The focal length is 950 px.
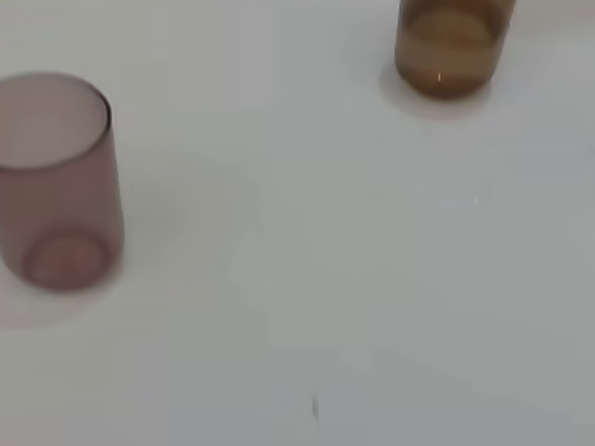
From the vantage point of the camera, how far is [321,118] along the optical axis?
1.897 ft

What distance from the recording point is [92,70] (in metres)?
0.604

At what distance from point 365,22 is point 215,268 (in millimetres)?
237

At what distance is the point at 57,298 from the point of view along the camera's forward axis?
0.473m

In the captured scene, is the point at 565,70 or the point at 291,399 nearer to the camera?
the point at 291,399

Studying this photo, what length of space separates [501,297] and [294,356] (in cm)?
11.1

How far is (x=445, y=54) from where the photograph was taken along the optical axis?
0.554m

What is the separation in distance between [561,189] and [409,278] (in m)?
0.112

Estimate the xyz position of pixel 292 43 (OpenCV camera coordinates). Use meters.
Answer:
(-0.003, -0.116, 0.630)

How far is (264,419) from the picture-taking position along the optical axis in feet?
1.400

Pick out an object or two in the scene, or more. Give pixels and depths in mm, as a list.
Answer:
- mauve cup (41, 180): 409 mm

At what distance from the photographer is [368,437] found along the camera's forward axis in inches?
16.60

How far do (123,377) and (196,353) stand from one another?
0.036 m

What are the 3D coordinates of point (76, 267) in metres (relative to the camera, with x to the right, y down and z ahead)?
(-0.107, 0.021, 0.462)

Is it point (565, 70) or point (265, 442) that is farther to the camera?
point (565, 70)

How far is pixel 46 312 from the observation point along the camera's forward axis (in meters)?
0.468

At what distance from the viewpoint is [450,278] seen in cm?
49.1
